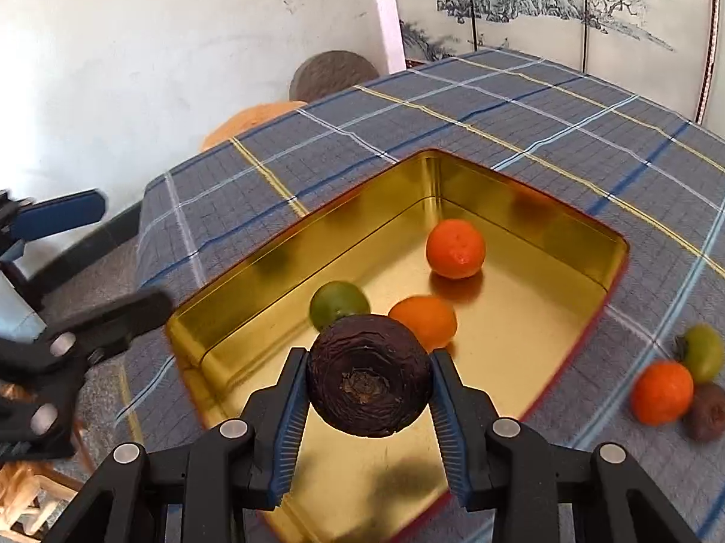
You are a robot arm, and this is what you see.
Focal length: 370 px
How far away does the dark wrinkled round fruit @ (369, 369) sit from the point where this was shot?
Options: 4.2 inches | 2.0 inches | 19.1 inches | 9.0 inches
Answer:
4.2 inches
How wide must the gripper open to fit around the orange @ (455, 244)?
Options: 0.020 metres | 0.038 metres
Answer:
0.038 metres
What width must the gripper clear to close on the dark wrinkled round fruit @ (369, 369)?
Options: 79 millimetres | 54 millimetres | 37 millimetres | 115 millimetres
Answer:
37 millimetres
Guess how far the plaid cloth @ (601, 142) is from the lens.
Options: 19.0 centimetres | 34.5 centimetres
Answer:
34.5 centimetres
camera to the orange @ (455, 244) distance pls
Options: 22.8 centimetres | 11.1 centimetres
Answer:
22.8 centimetres
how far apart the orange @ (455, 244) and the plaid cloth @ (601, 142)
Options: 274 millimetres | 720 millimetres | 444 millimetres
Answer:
274 millimetres
